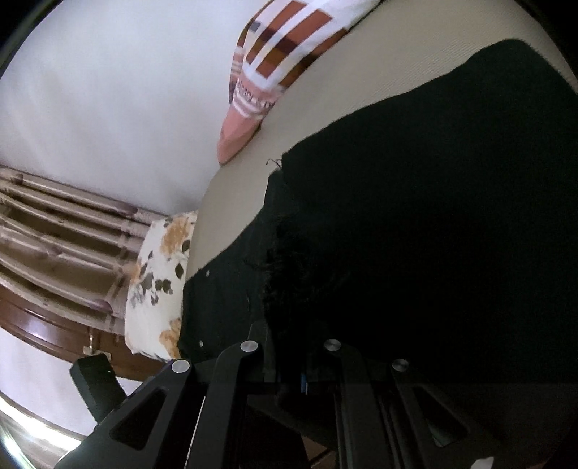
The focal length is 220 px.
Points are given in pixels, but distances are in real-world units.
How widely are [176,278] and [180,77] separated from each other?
0.651 meters

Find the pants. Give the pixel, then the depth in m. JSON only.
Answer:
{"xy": [434, 235], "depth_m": 0.089}

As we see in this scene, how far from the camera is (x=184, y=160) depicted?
30.13 inches

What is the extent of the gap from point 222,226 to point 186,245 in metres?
0.371

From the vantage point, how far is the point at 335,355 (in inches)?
2.95

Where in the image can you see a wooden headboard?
(54, 231)

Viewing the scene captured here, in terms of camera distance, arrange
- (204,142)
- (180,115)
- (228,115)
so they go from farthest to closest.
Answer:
(204,142) → (180,115) → (228,115)

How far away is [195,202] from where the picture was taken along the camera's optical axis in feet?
3.404

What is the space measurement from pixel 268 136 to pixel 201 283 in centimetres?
28.2

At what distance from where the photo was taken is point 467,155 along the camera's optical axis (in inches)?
3.06

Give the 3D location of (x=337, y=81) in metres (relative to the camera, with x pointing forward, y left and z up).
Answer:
(0.211, -0.059, 0.201)

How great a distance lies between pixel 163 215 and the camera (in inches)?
44.80

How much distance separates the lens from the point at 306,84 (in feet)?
0.909

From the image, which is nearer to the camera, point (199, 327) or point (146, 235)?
point (199, 327)

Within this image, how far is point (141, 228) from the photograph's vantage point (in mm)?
972

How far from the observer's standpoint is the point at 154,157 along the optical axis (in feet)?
2.381

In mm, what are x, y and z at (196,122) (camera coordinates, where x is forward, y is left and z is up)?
(606, 307, 410)

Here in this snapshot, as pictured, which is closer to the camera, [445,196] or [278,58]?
[445,196]

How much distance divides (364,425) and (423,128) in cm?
14.5
